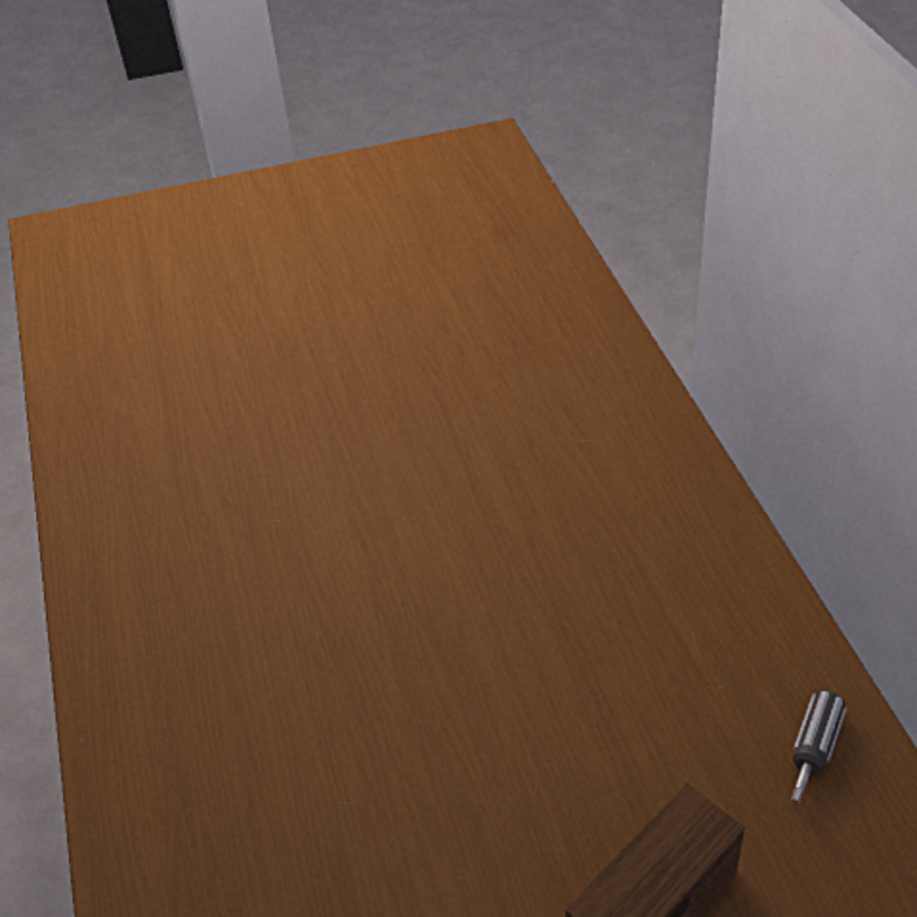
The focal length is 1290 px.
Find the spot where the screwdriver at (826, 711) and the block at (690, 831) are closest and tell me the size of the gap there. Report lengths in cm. 6.4 centimeters
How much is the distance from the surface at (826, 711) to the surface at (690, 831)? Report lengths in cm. 16.5 centimeters
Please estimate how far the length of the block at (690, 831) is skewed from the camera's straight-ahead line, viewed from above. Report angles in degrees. 50°
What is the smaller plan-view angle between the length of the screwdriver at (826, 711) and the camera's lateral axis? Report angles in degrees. 63°
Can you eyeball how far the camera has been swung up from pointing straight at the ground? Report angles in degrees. 45°
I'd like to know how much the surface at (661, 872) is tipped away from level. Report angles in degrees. 0°
